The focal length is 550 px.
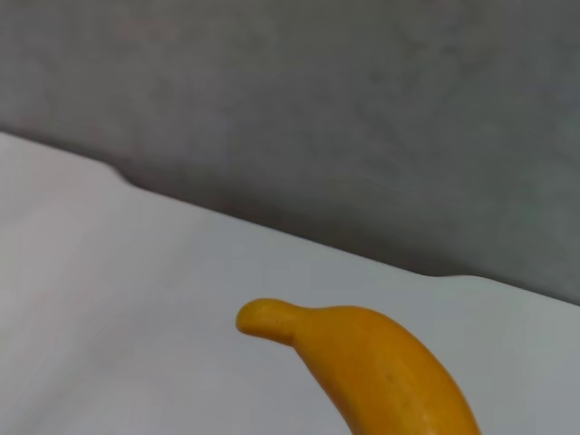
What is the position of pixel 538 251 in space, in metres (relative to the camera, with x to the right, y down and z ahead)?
(0.218, 0.029, 0.497)

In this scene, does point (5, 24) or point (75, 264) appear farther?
point (5, 24)

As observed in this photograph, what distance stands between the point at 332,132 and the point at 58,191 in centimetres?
27.3

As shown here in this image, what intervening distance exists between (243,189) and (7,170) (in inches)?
9.32

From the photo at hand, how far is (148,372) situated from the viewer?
0.388 metres

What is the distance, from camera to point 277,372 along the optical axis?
399 millimetres

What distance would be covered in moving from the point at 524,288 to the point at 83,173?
0.456 metres

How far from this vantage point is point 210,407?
1.218 feet

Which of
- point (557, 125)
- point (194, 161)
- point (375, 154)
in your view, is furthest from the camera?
point (194, 161)

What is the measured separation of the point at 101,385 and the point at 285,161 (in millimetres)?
271

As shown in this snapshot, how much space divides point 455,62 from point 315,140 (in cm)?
14.8

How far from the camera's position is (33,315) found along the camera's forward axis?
0.418m

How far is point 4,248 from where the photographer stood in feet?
1.544

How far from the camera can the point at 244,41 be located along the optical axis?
48.6 cm

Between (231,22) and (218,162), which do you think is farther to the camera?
(218,162)

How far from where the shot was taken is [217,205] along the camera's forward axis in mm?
625

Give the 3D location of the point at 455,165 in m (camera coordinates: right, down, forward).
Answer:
(0.138, -0.046, 0.477)

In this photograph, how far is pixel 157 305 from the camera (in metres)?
0.436

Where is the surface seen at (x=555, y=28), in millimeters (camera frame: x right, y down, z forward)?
(181, -133, 387)

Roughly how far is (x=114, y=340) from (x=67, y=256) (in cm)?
10.5

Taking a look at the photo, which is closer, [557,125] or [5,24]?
[557,125]

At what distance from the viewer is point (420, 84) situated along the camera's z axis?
0.447m

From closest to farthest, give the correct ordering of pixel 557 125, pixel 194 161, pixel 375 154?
pixel 557 125 → pixel 375 154 → pixel 194 161
